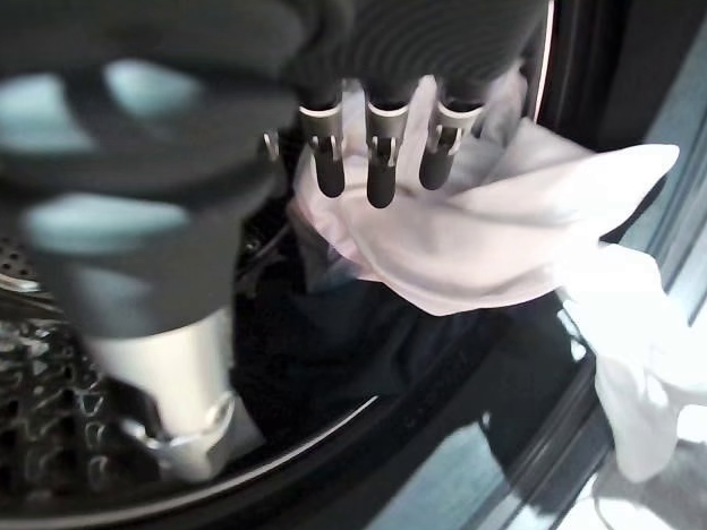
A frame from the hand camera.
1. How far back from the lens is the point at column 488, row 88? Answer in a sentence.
Relative to the camera, the point at column 488, row 88 sits at a depth of 99 mm.
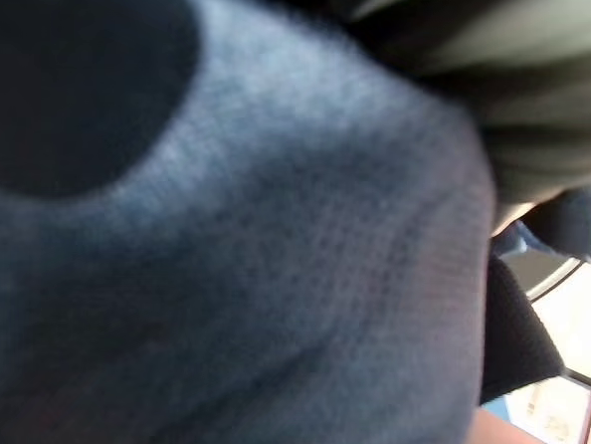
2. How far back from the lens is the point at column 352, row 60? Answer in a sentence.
Relative to the camera, the point at column 352, row 60 sits at a depth of 55 mm.
